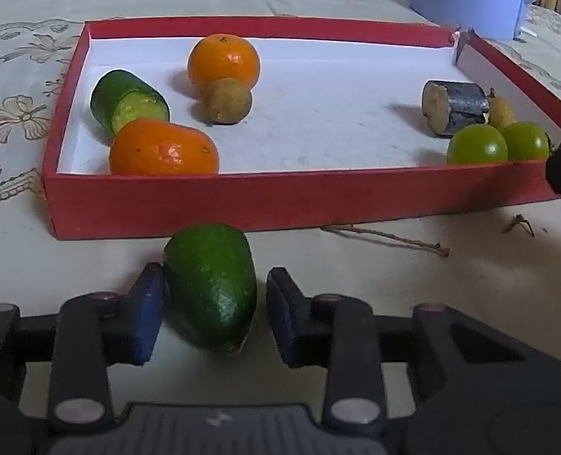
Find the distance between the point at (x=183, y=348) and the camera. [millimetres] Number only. 149
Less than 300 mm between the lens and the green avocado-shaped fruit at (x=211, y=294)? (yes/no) yes
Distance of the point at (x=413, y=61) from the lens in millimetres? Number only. 366
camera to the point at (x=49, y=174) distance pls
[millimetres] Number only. 158
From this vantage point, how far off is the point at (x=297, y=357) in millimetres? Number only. 106
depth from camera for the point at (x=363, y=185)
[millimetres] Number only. 193
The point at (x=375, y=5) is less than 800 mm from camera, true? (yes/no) yes
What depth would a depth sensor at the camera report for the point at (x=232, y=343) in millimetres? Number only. 142
